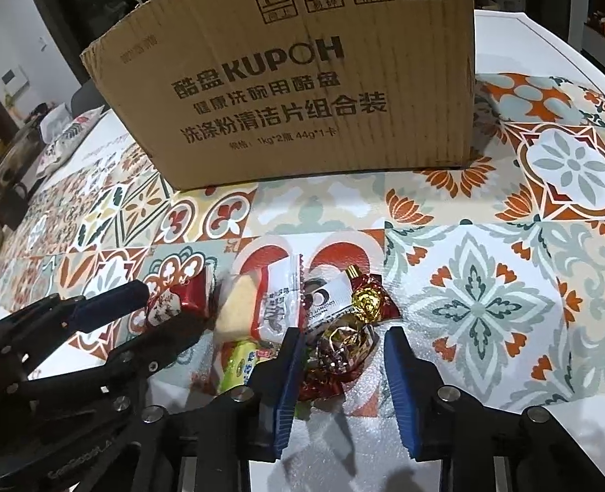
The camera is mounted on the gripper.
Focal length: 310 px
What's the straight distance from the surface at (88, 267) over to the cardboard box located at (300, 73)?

about 26.7 cm

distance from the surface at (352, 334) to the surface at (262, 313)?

about 4.5 cm

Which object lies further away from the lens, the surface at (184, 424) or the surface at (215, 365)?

the surface at (215, 365)

